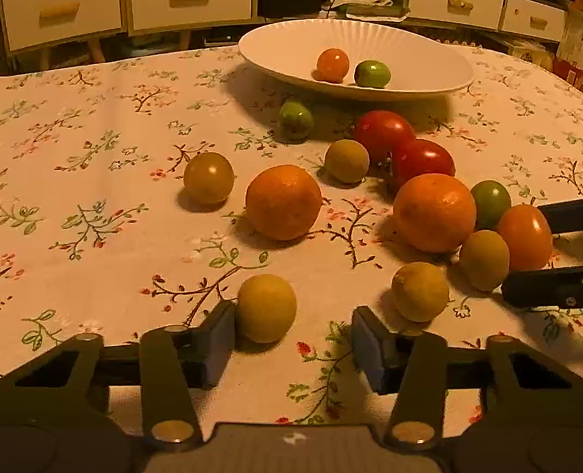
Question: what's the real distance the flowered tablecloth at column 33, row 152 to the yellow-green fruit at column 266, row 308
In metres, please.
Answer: 0.224

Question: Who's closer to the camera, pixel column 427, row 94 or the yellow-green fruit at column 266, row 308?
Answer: yellow-green fruit at column 266, row 308

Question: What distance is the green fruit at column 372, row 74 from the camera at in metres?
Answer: 0.330

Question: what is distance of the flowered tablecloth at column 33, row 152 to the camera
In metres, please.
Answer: 0.251

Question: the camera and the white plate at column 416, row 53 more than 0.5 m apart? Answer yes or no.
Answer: no

